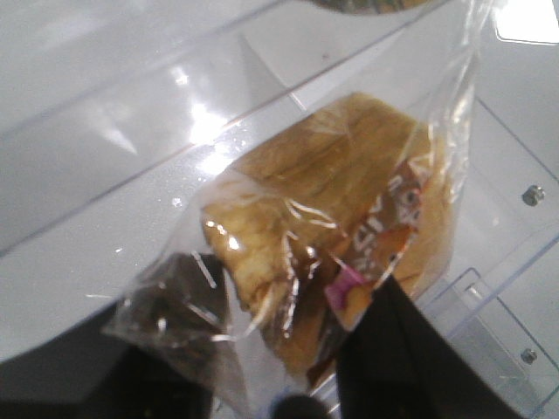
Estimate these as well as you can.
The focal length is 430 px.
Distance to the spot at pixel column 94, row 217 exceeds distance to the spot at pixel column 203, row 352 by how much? around 7.9 inches
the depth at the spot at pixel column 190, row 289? around 3.4 inches
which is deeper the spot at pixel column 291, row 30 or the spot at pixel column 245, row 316 the spot at pixel column 291, row 30
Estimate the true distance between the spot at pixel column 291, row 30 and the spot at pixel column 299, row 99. around 2.6 inches
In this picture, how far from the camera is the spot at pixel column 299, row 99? around 13.3 inches
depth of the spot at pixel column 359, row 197 around 3.9 inches
